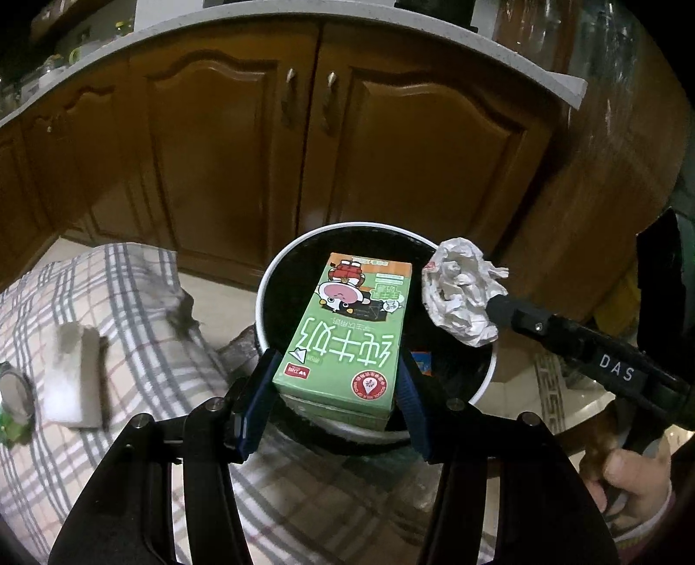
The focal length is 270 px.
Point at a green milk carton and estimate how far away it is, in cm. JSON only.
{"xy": [336, 371], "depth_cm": 10.0}
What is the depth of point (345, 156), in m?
0.47
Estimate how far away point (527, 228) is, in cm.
51.7
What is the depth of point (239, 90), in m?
0.38
